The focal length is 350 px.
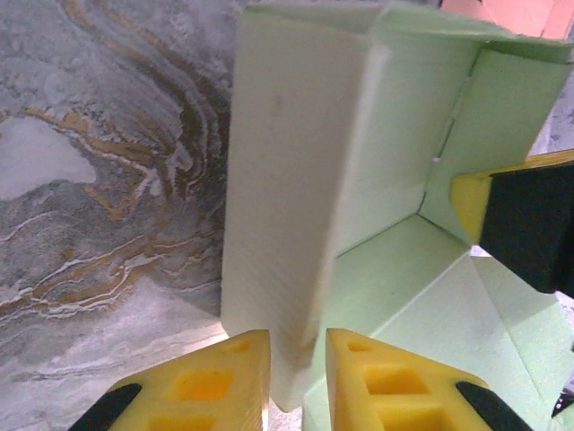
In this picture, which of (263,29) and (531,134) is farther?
(531,134)

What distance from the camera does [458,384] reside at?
62 millimetres

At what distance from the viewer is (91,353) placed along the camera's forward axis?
0.321ft

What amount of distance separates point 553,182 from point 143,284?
15.4 centimetres

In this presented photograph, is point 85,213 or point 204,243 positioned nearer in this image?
point 85,213

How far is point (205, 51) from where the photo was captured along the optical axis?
10.6 cm

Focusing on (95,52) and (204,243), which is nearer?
(95,52)

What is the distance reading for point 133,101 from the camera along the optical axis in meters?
0.094

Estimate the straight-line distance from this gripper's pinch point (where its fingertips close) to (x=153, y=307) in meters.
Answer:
0.047

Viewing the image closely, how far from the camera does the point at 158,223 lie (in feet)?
0.345

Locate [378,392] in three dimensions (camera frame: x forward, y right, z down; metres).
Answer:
(0.071, 0.018, 0.036)

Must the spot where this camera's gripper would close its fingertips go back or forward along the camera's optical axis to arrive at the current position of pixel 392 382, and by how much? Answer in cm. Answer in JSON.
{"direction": "back", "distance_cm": 2.2}

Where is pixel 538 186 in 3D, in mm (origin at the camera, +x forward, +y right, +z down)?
(141, 100, -12)

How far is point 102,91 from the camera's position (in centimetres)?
8.8

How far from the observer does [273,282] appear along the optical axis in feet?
0.302

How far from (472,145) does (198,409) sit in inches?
7.10

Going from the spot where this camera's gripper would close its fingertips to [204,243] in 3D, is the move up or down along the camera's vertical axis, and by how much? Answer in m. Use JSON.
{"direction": "up", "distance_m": 0.026}

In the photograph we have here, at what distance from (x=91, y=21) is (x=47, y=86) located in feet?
0.064

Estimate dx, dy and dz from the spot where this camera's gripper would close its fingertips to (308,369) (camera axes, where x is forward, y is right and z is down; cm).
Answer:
(0.4, 0.4, 0.7)

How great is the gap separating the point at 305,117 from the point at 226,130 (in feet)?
0.177

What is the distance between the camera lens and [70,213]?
0.088 metres

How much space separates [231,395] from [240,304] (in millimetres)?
51

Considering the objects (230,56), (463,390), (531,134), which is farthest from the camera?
(531,134)

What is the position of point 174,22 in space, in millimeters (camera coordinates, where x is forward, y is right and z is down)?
(98, -33, -54)

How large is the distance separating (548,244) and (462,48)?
93 millimetres

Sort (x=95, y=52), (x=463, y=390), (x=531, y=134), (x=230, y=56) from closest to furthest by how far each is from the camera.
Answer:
(x=463, y=390) < (x=95, y=52) < (x=230, y=56) < (x=531, y=134)

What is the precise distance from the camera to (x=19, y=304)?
0.084 meters
